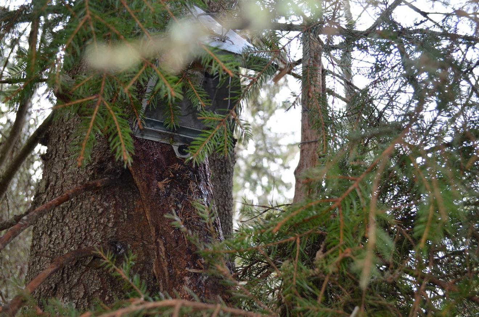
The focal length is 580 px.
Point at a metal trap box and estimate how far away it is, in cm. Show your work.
Location: (186, 105)
Edges: (164, 141), (229, 31)
Span in the image = √((229 - 164)² + (141 - 31)²) = 128 px
Physical span ≈ 24.9 cm
Distance = focal length · physical span / span in the image = 580 · 24.9 / 128 = 112.8 cm
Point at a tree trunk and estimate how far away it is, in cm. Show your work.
Location: (121, 221)
Edges: (33, 203), (221, 237)
Span in the image = √((221 - 33)² + (237 - 203)²) = 191 px
Physical span ≈ 39.6 cm
Distance = focal length · physical span / span in the image = 580 · 39.6 / 191 = 120.3 cm
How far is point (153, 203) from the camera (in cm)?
113.9
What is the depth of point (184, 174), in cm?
116.5
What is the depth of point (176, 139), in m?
1.157
